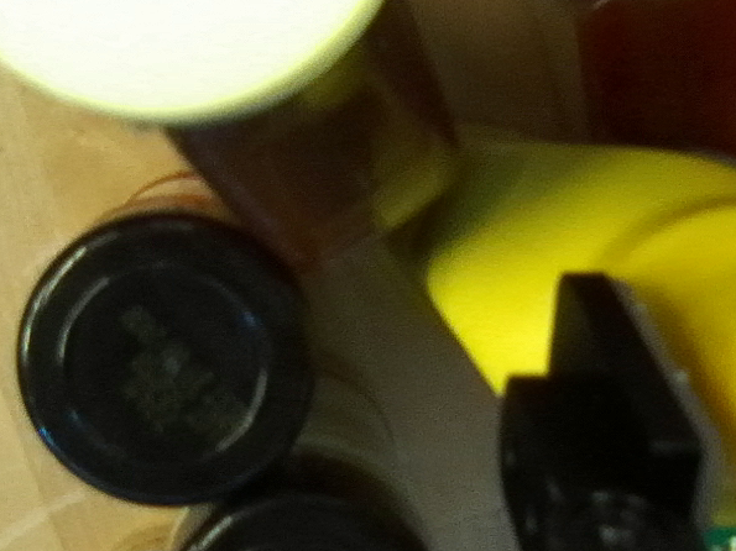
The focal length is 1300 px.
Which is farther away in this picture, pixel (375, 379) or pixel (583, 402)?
Pixel (375, 379).
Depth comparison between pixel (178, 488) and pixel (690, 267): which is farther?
Pixel (178, 488).
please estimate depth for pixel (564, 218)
18 cm.
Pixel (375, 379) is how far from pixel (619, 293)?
14 cm.
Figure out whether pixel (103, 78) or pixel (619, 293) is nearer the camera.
Pixel (103, 78).
